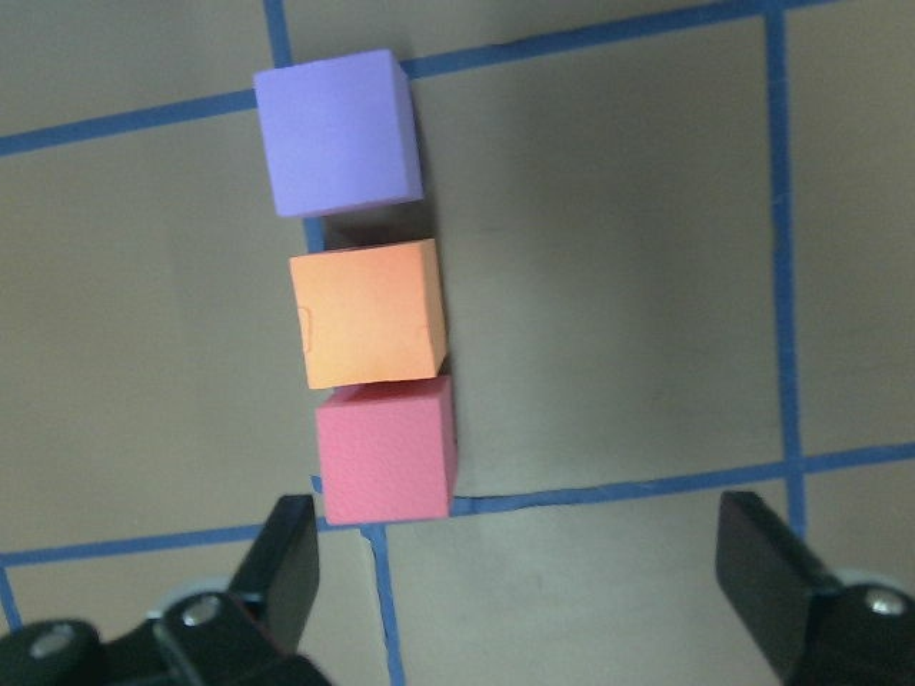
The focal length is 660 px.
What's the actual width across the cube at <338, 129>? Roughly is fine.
roughly 7 cm
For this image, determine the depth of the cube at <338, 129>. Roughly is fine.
roughly 29 cm
